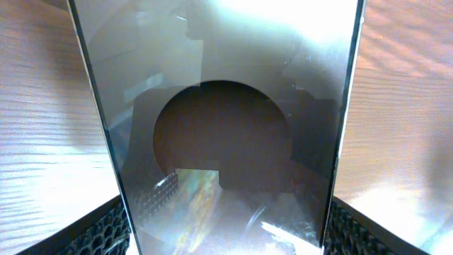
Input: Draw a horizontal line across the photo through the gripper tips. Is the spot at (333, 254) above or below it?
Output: below
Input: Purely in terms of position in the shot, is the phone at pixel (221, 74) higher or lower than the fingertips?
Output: higher
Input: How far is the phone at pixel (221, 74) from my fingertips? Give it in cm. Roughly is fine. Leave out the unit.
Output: 6
